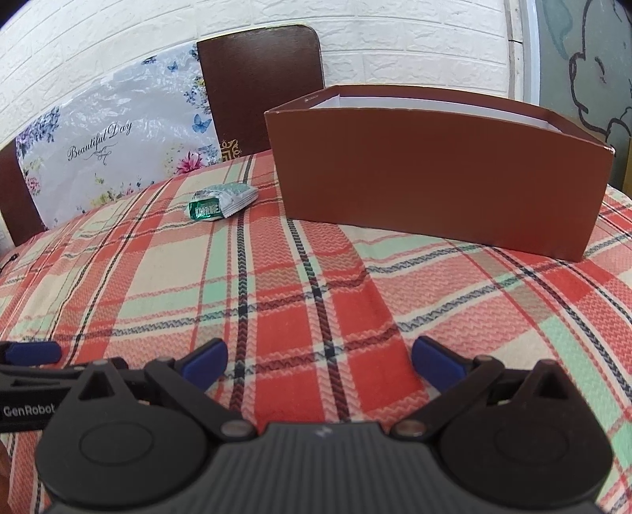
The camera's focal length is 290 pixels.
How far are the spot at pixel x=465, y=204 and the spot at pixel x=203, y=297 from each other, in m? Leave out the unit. 0.205
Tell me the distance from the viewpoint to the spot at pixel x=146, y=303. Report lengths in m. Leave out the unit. 0.201
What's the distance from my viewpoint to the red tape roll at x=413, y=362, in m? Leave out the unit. not in the image
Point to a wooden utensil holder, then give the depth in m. not in view
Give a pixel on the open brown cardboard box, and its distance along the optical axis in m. x=435, y=165, 0.187 metres
